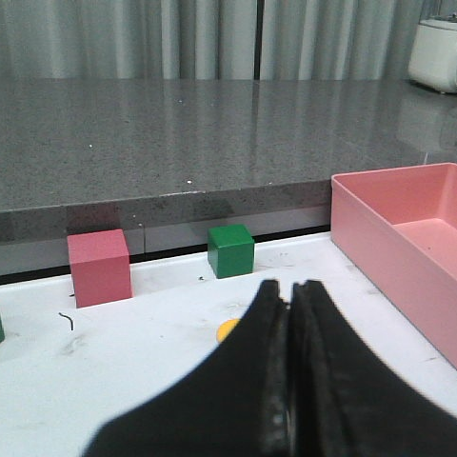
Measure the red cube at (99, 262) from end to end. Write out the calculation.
True span: about 7.9 cm
Edge pixels: (95, 233), (105, 302)
Span in the image = sqrt((105 - 95)^2 + (302 - 233)^2) = 70 px
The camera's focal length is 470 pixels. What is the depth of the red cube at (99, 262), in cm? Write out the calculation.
Distance = focal length * true span / span in the image = 470 * 7.9 / 70 = 53.0 cm
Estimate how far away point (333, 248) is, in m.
0.681
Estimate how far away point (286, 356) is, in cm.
9.9
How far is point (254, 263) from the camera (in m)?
0.628
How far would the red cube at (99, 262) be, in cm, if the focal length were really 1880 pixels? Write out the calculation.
Distance = focal length * true span / span in the image = 1880 * 7.9 / 70 = 212.2 cm
